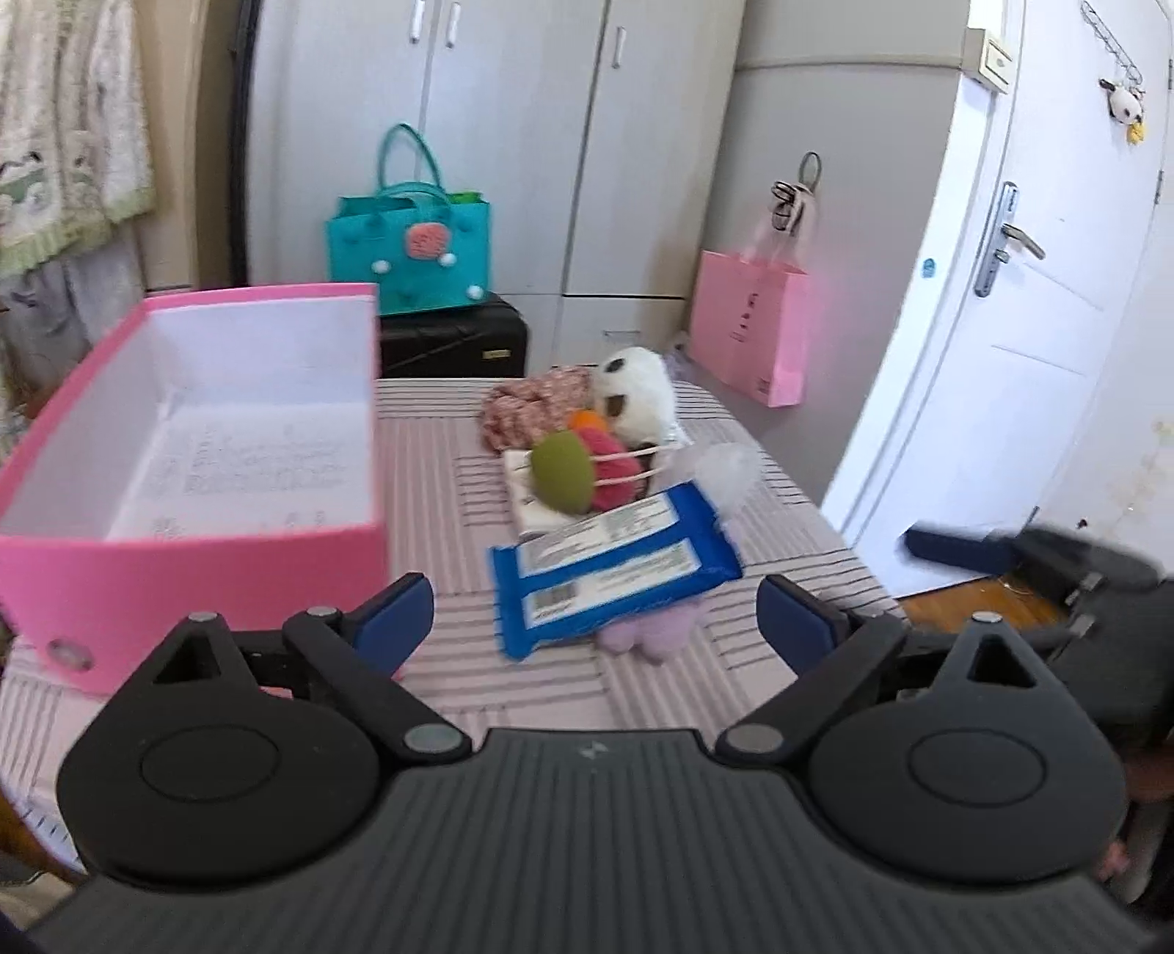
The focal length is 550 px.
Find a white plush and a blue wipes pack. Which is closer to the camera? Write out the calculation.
White plush: pixel (633, 389), depth: about 42.8 cm
Blue wipes pack: pixel (658, 551), depth: about 28.1 cm
Compare the depths: 28.1 < 42.8
Answer: blue wipes pack
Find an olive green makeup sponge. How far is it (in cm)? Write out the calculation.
Pixel: (560, 465)
Opposite edges: (558, 431), (567, 513)
Size in the image = sqrt((567 - 558)^2 + (513 - 431)^2) = 82 px
Real size: about 5.1 cm
Distance from the camera = focal length * real size / size in the image = 550 * 5.1 / 82 = 34.2 cm
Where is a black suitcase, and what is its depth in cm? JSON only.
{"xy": [483, 339], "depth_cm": 98.5}
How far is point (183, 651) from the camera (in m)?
0.069
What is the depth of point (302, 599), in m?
0.180
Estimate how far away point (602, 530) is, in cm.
30.7
